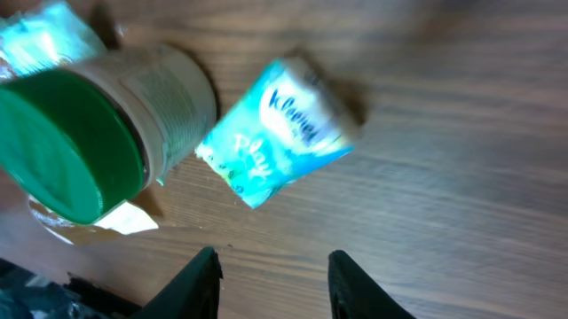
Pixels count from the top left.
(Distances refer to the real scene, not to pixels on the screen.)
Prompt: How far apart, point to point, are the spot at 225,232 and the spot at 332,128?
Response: Just about 150 mm.

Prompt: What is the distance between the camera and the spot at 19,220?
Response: Close to 433 mm.

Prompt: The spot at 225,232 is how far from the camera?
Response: It's about 236 mm away.

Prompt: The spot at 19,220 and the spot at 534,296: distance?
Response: I get 603 mm.

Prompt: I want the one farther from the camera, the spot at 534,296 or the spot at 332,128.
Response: The spot at 534,296 lies farther out.

